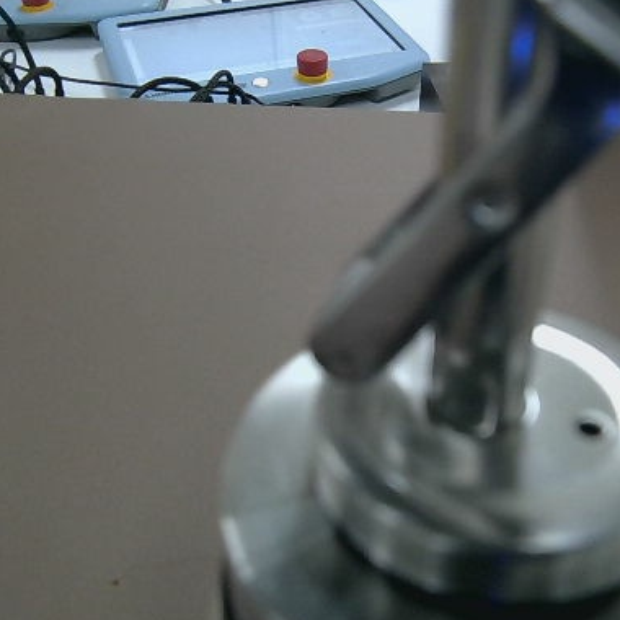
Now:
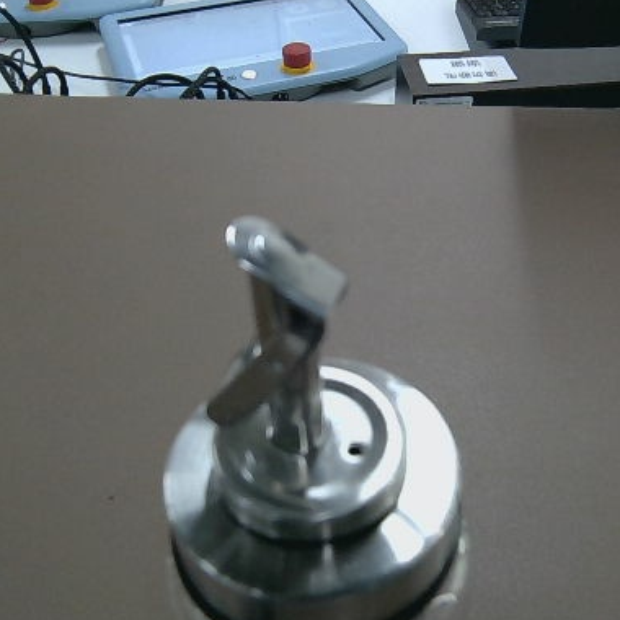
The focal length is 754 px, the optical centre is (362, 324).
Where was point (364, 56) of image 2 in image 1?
[383, 65]
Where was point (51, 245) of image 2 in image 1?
[44, 261]
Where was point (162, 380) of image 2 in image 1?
[177, 426]
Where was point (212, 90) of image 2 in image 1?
[223, 97]
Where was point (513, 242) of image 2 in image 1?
[580, 265]
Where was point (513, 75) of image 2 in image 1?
hidden
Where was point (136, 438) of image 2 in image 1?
[146, 499]
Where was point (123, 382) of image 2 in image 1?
[130, 428]
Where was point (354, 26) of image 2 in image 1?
[371, 35]
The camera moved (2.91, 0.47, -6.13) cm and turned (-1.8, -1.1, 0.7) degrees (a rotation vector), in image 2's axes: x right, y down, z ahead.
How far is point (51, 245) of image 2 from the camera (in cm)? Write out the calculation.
Match in image 1: (44, 261)
Lens distortion: small
With the camera's turn undone = (44, 261) rotated by (1.8, 1.1, -0.7) degrees = (59, 241)
Parallax in x = 59 − 51 = 8 px, too small to triangulate
Estimated depth ≈ 43.5 cm
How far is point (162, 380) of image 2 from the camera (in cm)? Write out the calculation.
Match in image 1: (177, 426)
Lens distortion: small
With the camera's turn undone = (177, 426) rotated by (1.8, 1.1, -0.7) degrees = (194, 404)
Parallax in x = 194 − 162 = 32 px
Pixels from centre = 194 − 362 = -168 px
Depth = (focal length × move right − pixels from centre × move ahead) ÷ parallax = (754 × 2.91 − (-168) × (-6.13)) ÷ 32 = (2194.14 − 1029.84) ÷ 32 = 1164.3 ÷ 32 = 36.4 cm
